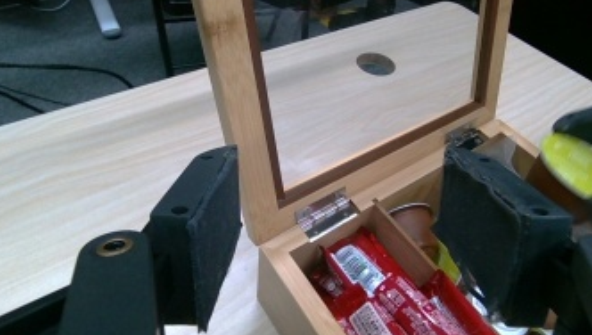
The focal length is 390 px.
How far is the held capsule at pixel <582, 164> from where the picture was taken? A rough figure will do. 20 centimetres
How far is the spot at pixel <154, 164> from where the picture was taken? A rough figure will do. 35 centimetres
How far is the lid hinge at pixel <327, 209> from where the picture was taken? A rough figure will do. 24 centimetres
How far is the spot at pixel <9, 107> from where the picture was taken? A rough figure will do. 123 centimetres
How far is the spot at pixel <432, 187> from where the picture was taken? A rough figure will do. 28 centimetres
